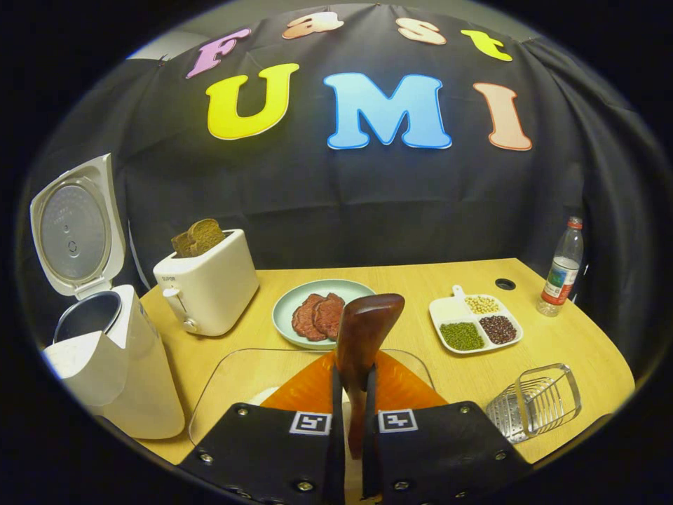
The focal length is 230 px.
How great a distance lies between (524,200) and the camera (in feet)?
1.753

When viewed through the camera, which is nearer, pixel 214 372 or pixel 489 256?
pixel 214 372

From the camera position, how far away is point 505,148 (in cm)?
47.8

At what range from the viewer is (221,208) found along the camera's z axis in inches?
25.50

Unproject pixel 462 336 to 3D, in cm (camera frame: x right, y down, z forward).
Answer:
(21.0, 16.0, 31.1)

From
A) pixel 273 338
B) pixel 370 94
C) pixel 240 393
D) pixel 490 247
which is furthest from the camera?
pixel 490 247

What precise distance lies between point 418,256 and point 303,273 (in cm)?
35.0

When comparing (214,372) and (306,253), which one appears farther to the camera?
(306,253)

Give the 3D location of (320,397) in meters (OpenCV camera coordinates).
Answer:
(-0.008, 0.072, 0.080)

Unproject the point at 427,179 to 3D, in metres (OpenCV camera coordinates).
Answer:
(0.252, -0.233, 0.565)

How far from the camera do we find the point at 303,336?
1.189 ft

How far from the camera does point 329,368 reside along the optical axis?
108mm

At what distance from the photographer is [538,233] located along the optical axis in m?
0.542

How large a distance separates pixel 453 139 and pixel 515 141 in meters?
0.238

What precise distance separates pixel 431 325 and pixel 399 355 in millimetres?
101

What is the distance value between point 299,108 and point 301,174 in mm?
234

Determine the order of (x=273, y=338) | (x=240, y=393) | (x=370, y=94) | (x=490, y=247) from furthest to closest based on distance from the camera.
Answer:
(x=490, y=247) > (x=370, y=94) > (x=273, y=338) > (x=240, y=393)

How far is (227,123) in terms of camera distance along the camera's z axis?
0.530m

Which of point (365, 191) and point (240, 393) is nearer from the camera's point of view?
point (240, 393)

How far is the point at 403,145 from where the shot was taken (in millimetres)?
536

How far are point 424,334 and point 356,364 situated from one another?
30.3 centimetres

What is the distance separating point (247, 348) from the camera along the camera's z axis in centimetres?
34.7

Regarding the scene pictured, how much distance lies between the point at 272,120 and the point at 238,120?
0.385 feet
